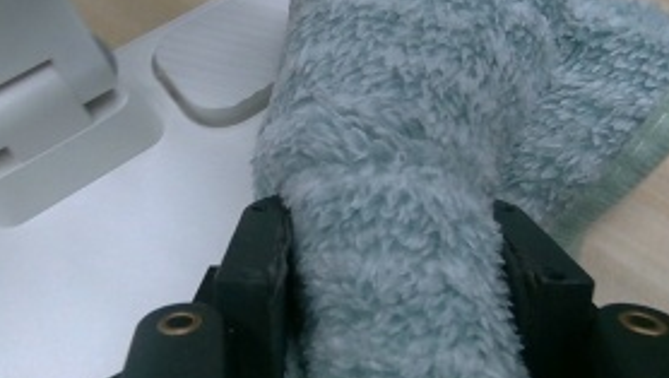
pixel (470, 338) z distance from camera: 6.9 centimetres
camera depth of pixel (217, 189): 14.4 centimetres
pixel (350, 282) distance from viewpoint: 7.4 centimetres
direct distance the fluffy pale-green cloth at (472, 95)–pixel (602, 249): 7.3 centimetres
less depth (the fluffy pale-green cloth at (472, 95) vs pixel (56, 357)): the fluffy pale-green cloth at (472, 95)
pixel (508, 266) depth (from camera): 7.7 centimetres
